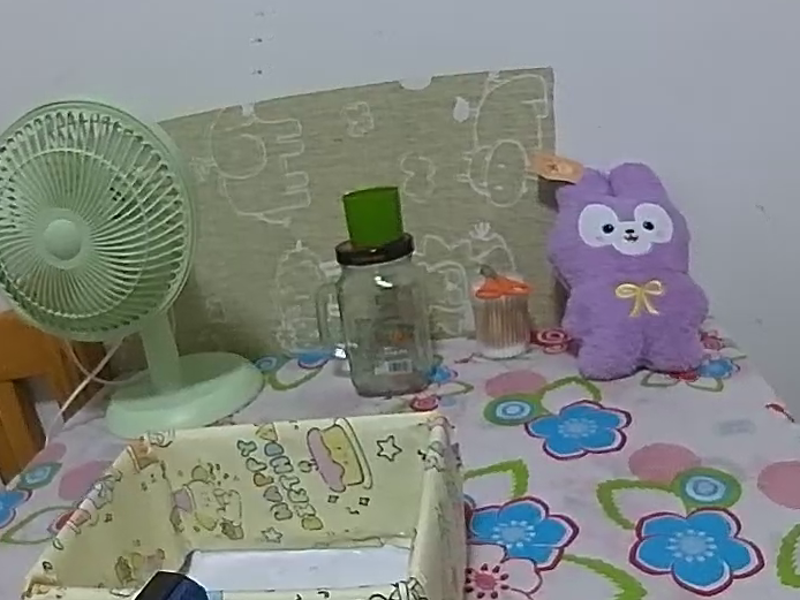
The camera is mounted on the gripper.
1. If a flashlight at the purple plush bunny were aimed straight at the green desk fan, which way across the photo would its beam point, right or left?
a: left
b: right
a
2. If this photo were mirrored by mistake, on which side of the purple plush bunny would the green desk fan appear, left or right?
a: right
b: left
a
